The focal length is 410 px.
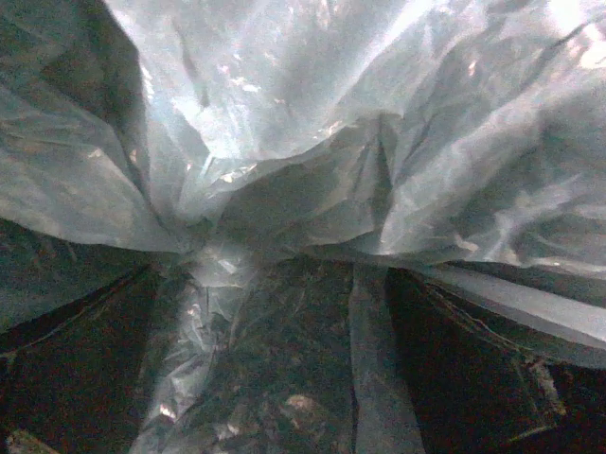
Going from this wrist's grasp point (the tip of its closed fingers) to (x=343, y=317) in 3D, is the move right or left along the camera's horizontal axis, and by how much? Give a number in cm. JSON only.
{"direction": "right", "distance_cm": 2.3}

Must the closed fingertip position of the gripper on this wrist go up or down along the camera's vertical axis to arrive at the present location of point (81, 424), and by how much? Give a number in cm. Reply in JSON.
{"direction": "down", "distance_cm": 2.8}

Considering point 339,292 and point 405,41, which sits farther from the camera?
point 339,292

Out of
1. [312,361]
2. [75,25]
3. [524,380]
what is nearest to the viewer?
[524,380]

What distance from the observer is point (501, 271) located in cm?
10.8

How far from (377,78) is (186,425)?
0.102 meters

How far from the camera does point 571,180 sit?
103 millimetres

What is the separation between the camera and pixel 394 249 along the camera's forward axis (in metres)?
0.108

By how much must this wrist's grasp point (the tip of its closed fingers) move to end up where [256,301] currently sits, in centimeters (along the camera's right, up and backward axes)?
(-0.1, -0.4, 3.5)

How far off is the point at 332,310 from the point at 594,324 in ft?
0.215

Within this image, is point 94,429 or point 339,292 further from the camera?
point 339,292

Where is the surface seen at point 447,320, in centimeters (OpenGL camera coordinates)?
(3.4, -2.2, -10.0)

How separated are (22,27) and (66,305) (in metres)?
0.067

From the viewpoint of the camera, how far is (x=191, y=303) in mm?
116

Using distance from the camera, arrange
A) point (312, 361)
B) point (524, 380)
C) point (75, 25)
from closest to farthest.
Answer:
point (524, 380), point (75, 25), point (312, 361)

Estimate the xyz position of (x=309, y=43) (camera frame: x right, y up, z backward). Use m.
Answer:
(0.001, 0.042, -0.093)

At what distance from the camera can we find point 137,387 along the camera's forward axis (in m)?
0.113

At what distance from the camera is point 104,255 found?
0.110 meters

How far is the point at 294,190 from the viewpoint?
0.342 feet

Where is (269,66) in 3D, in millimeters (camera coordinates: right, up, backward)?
(-8, 37, -95)

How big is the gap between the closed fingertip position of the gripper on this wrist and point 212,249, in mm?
40

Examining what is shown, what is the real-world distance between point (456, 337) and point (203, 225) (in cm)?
6.8

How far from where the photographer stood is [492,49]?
0.095 m

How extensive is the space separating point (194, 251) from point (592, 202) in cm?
10.2

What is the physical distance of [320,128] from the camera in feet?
0.324
